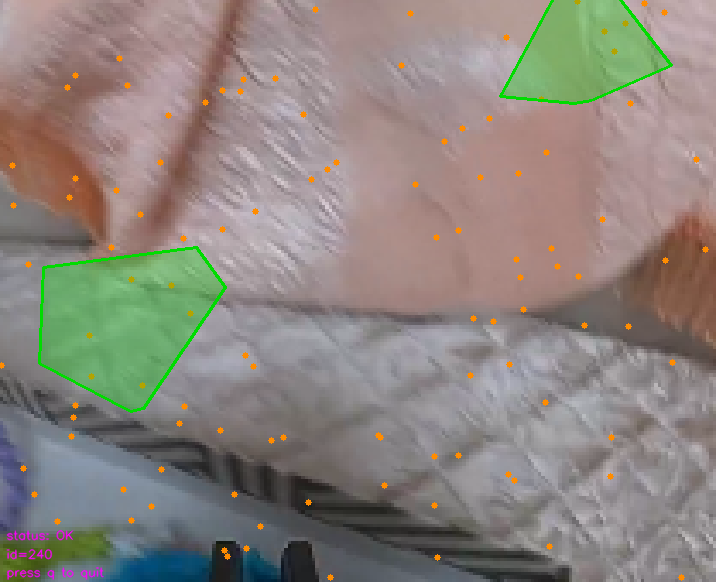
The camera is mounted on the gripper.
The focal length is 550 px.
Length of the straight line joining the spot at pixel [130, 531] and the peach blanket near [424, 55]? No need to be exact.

8 inches.

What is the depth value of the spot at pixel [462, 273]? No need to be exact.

9 inches.

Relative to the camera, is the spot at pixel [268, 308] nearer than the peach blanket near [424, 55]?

Nope.

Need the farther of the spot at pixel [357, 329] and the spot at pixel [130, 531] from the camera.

The spot at pixel [357, 329].

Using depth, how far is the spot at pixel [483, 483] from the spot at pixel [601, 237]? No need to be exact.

4 inches.

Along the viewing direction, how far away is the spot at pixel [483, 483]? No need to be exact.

7 inches.

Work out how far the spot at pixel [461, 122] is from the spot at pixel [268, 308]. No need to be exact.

5 inches.

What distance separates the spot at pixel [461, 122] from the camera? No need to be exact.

8 inches.

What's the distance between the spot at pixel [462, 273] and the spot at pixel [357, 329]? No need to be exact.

2 inches.

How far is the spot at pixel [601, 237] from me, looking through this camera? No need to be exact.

7 inches.

